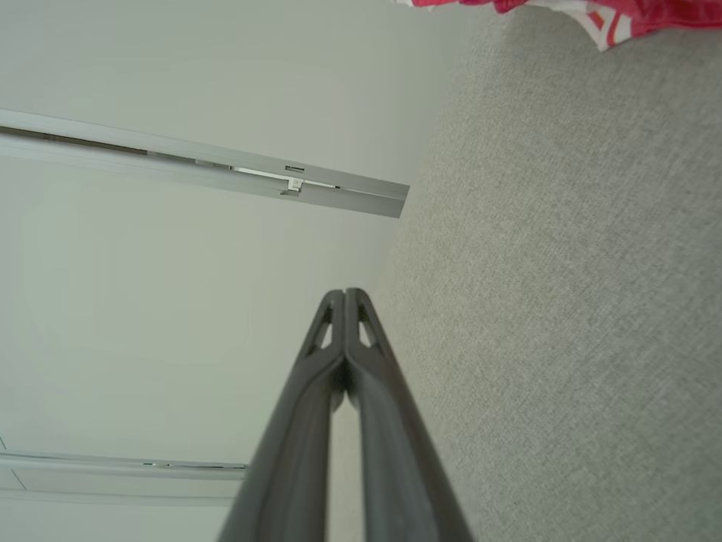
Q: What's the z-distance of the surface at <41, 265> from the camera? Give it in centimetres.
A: ~69.2 cm
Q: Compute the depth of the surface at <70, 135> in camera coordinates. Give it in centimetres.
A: ~56.8 cm
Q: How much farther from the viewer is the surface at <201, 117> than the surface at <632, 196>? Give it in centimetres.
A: ~45.8 cm
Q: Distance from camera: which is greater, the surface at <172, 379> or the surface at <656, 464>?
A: The surface at <172, 379>
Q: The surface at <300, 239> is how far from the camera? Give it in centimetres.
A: ~77.7 cm
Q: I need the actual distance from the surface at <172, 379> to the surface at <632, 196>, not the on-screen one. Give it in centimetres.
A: ~103.7 cm
